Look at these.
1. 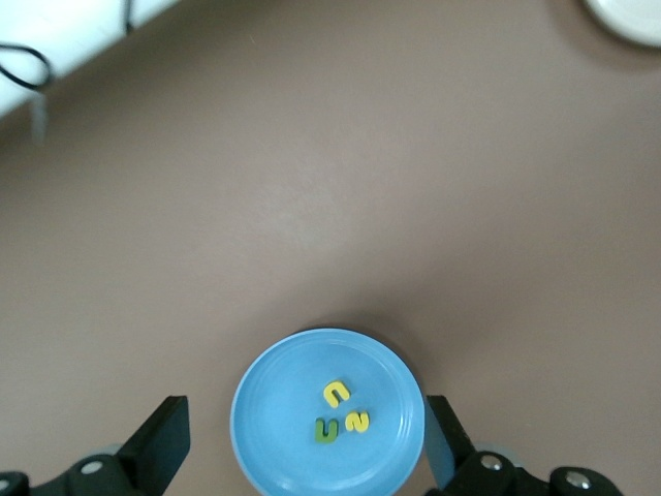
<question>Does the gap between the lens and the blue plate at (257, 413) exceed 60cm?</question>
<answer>no</answer>
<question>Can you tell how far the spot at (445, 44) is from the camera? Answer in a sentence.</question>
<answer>Along the camera's viewing axis, the spot at (445, 44) is 41.2cm out.</answer>
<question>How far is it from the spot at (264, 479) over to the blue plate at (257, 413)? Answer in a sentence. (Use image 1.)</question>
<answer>The 3D distance between the spot at (264, 479) and the blue plate at (257, 413) comes to 6.7cm.</answer>
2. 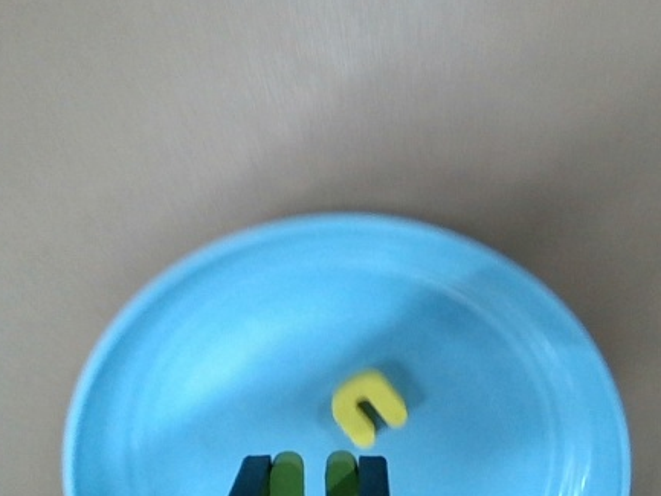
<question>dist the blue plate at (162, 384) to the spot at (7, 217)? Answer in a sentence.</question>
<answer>The direct distance between the blue plate at (162, 384) and the spot at (7, 217) works out to 8.2cm.</answer>
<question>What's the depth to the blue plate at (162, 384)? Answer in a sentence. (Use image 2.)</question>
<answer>From where the picture was taken, the blue plate at (162, 384) is about 21.6cm away.</answer>
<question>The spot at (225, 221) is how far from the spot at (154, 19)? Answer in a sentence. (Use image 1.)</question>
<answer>The spot at (154, 19) and the spot at (225, 221) sit about 22.0cm from each other.</answer>
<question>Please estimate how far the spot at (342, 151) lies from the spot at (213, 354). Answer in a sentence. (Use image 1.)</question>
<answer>The distance from the spot at (342, 151) to the spot at (213, 354) is 25.4cm.</answer>
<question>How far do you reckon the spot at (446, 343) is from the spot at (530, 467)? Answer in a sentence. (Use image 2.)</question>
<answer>In the real scene, the spot at (446, 343) and the spot at (530, 467) are separated by 5.9cm, point to point.</answer>
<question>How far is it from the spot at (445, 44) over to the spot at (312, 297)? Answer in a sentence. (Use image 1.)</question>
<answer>Going straight from the spot at (445, 44) to the spot at (312, 297) covers 29.8cm.</answer>
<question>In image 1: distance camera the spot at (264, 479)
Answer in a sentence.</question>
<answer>From the lens, the spot at (264, 479) is about 41.3cm away.</answer>
